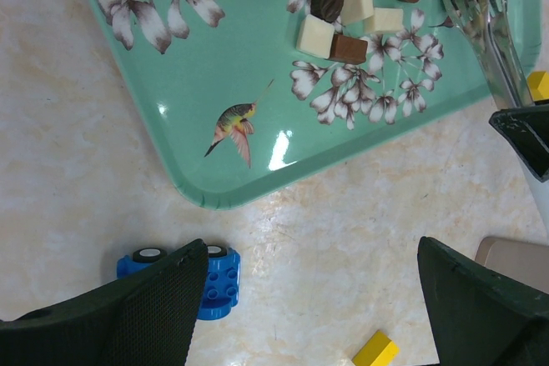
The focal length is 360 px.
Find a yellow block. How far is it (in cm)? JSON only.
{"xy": [372, 360], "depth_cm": 41.7}
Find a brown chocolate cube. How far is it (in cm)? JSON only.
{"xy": [350, 47], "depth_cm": 30.9}
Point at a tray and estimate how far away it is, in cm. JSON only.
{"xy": [207, 56], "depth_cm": 27.3}
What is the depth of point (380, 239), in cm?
40.6
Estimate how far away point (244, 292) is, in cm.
34.2
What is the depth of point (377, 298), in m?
0.43
